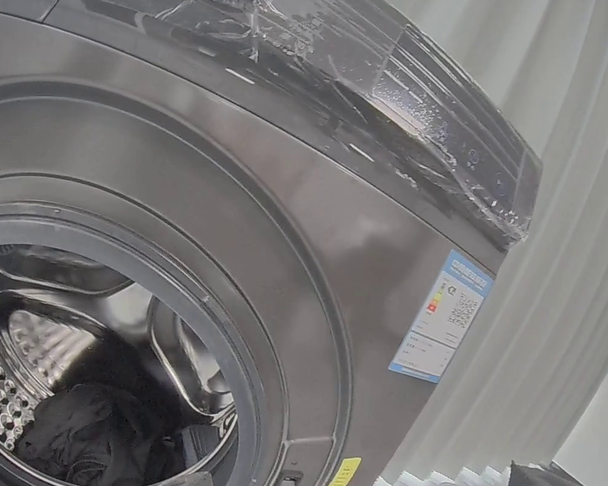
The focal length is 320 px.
[INFO] point 503,36 or point 258,414 in front: point 258,414
[INFO] Euclidean point 607,273–point 70,307: 189.8 centimetres
[INFO] point 170,211 depth estimate: 18.5 centimetres
[INFO] point 258,414 / point 170,211 distance: 15.3 centimetres
[INFO] measured depth of point 70,307: 42.5 centimetres
[INFO] more remote of point 307,68 and point 475,168: point 475,168
